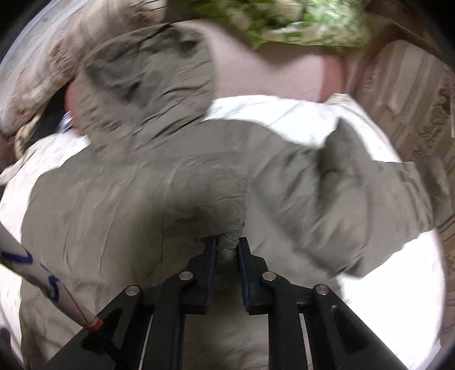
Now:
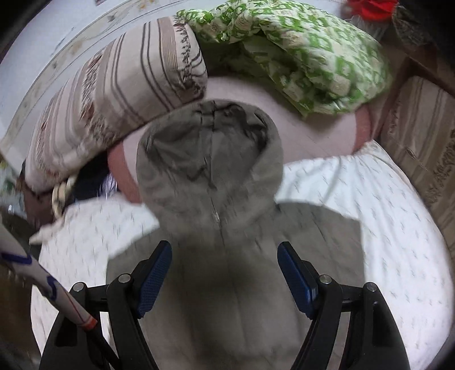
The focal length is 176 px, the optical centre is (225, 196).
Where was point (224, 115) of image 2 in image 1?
[162, 37]
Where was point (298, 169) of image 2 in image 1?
[245, 99]
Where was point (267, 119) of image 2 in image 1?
[201, 36]
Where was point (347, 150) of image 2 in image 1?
[311, 95]
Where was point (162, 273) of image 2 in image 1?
on the gripper
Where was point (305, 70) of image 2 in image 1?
out of view
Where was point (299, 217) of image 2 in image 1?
[224, 130]
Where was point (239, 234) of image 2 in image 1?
[149, 143]
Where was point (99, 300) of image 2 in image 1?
on the gripper
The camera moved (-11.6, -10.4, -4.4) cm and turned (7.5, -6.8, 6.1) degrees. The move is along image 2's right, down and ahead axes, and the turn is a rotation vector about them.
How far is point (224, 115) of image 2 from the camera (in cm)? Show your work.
Same point in image 1: (162, 37)
Lens distortion: too large to triangulate
Depth ~ 30.2 cm
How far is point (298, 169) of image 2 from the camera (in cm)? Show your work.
Same point in image 1: (245, 99)
Lens distortion: too large to triangulate
Depth ~ 40.0 cm
